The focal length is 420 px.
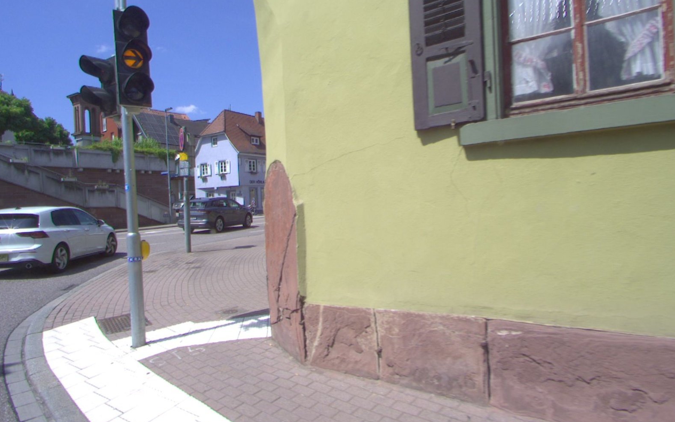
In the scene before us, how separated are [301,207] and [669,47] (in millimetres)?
2603

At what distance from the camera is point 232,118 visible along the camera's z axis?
43.2 m

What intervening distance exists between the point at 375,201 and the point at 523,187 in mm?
1035

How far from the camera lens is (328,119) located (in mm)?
3341

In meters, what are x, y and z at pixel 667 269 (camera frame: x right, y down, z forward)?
(1.77, 0.30, 2.24)

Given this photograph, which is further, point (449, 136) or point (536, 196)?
point (449, 136)

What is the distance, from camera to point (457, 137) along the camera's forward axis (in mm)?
2814

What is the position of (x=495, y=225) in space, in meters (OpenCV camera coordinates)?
(1.02, 0.09, 2.70)

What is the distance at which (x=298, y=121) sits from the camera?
3.50m

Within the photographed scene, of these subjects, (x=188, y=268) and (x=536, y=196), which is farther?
(x=188, y=268)

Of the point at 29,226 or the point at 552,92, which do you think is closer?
the point at 552,92

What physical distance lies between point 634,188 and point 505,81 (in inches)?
38.5

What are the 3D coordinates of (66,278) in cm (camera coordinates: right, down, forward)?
(-555, 133, 872)

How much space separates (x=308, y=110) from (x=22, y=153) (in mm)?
29695

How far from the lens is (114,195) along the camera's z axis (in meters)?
28.0

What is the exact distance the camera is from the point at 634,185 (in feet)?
7.60

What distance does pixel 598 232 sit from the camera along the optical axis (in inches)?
94.4

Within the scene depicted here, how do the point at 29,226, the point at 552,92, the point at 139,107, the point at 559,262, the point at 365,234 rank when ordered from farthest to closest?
the point at 29,226 → the point at 139,107 → the point at 365,234 → the point at 552,92 → the point at 559,262

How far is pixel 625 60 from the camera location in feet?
8.09

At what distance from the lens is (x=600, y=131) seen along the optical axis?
2.33 metres

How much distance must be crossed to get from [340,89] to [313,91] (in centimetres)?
25

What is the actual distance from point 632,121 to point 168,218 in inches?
1274

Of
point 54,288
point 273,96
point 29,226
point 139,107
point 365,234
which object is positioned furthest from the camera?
point 29,226
